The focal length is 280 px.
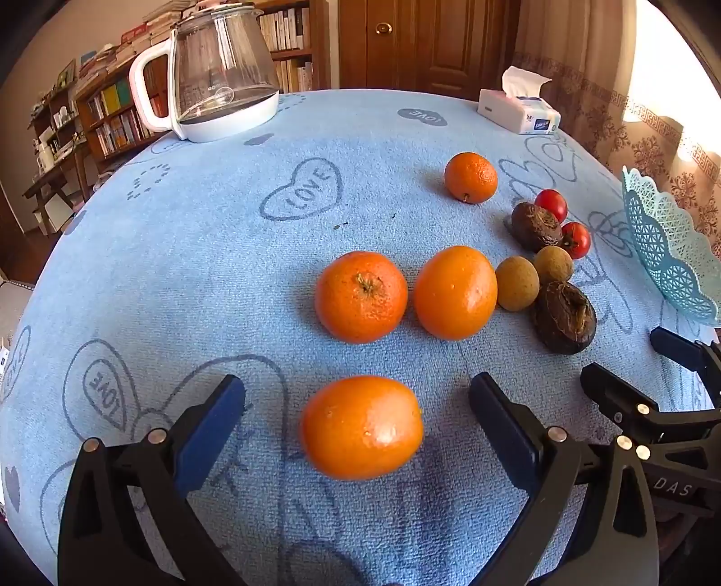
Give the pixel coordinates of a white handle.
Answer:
(137, 84)

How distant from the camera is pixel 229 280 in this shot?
0.466 feet

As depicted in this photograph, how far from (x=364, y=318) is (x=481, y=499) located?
0.088m

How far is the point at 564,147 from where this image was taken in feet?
0.980

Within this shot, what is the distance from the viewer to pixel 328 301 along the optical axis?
10.7 cm

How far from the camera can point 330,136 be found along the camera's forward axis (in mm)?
250

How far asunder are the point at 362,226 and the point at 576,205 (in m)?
0.221

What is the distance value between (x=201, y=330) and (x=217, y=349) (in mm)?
16

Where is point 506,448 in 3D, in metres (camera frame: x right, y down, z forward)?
(0.048, 0.049, 0.071)

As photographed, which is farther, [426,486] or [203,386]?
[203,386]

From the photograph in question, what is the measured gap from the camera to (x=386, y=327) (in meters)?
0.109

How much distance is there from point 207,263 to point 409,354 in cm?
12.6

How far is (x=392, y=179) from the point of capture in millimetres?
202

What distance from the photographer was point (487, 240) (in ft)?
0.542

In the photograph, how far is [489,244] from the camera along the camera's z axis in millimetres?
163

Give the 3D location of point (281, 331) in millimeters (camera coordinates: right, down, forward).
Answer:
(-35, 16, 125)

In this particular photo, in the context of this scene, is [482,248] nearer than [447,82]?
Yes

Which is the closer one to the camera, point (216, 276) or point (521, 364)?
point (521, 364)

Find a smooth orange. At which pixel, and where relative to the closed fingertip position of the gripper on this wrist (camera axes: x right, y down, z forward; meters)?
(361,427), offset (0.001, 0.002, -0.058)
